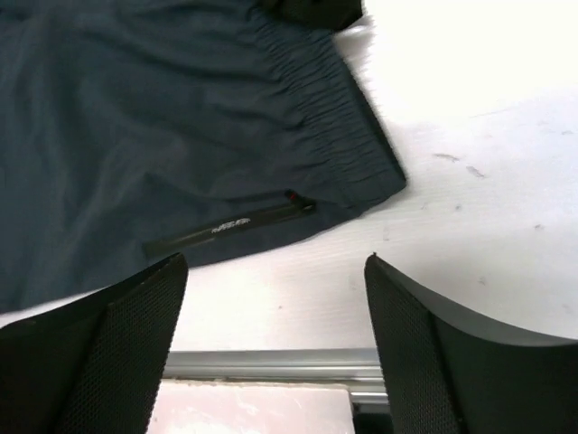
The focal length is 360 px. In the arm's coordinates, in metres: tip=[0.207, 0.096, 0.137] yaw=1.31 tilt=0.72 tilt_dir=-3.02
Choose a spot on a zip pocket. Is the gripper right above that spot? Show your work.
Zip pocket: at (300, 207)
Where the gripper would land: (332, 210)
Offset right in the picture ~ -0.024 m
Offset up in the picture ~ 0.001 m
Picture right, in the arm's axes = (cos(yaw), sin(yaw)) = (cos(1.31), sin(1.31)) = (0.258, 0.966)
Picture up, in the arm's axes = (-sin(yaw), cos(yaw)) = (-0.966, 0.258)
Move = offset right * picture right + offset up * picture up = -0.024 * (0.258, 0.966) + 0.001 * (-0.966, 0.258) = (-0.007, -0.023) m
New position = tip + move = (0.207, 0.096) + (-0.007, -0.023) = (0.200, 0.073) m
Length of the move = sqrt((-0.007)**2 + (-0.023)**2) = 0.024 m
Lined up (within 0.02 m)? 0.024 >= 0.02, so no
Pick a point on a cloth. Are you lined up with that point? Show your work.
Cloth: at (159, 119)
Where the gripper would land: (332, 210)
Offset right in the picture ~ -0.141 m
Offset up in the picture ~ 0.065 m
Picture right, in the arm's axes = (cos(yaw), sin(yaw)) = (cos(1.31), sin(1.31)) = (0.258, 0.966)
Picture up, in the arm's axes = (-sin(yaw), cos(yaw)) = (-0.966, 0.258)
Move = offset right * picture right + offset up * picture up = -0.141 * (0.258, 0.966) + 0.065 * (-0.966, 0.258) = (-0.099, -0.119) m
New position = tip + move = (0.207, 0.096) + (-0.099, -0.119) = (0.108, -0.023) m
Length of the move = sqrt((-0.099)**2 + (-0.119)**2) = 0.155 m
Lined up (within 0.02 m)? 0.155 >= 0.02, so no
